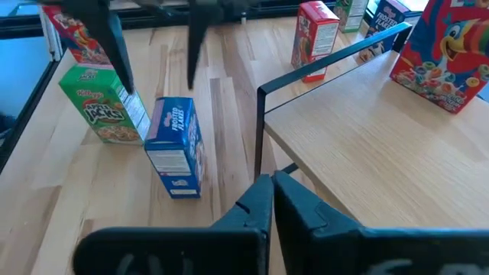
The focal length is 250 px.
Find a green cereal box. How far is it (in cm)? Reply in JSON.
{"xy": [112, 111], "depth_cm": 33.1}
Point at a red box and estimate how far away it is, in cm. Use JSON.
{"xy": [318, 22], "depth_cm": 39.2}
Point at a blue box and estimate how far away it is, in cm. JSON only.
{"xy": [173, 145], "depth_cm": 24.5}
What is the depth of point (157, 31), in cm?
60.2
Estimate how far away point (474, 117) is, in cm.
22.9
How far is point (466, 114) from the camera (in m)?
0.232
